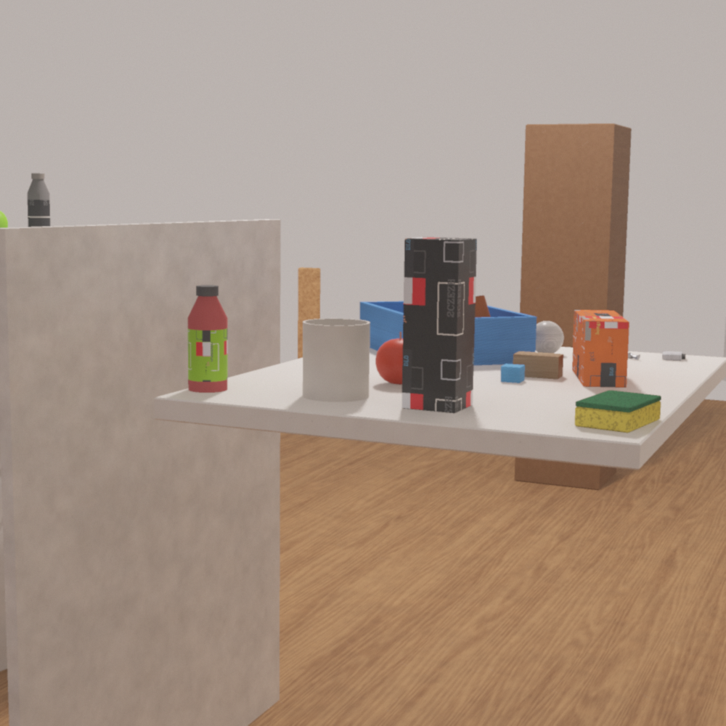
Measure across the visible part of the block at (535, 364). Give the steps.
Physical span ≈ 7.2 cm
Edge pixels: (513, 363), (563, 366)
Span in the image = √((563 − 513)² + (366 − 363)²) = 50 px
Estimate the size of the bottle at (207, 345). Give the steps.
Physical span ≈ 14.2 cm
Edge pixels: (207, 285), (208, 392)
Span in the image = √((208 − 207)² + (392 − 285)²) = 107 px
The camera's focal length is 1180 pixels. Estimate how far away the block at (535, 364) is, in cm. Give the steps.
Distance = focal length × physical span ÷ span in the image = 1180 × 7.2 ÷ 50 = 169.9 cm
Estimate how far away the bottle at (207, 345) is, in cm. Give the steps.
Distance = focal length × physical span ÷ span in the image = 1180 × 14.2 ÷ 107 = 156.6 cm
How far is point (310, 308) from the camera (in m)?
5.322
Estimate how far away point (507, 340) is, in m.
1.873
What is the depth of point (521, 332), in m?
1.879
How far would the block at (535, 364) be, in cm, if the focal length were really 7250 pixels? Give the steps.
Distance = focal length × physical span ÷ span in the image = 7250 × 7.2 ÷ 50 = 1044.0 cm
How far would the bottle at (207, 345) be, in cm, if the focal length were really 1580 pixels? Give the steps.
Distance = focal length × physical span ÷ span in the image = 1580 × 14.2 ÷ 107 = 209.7 cm
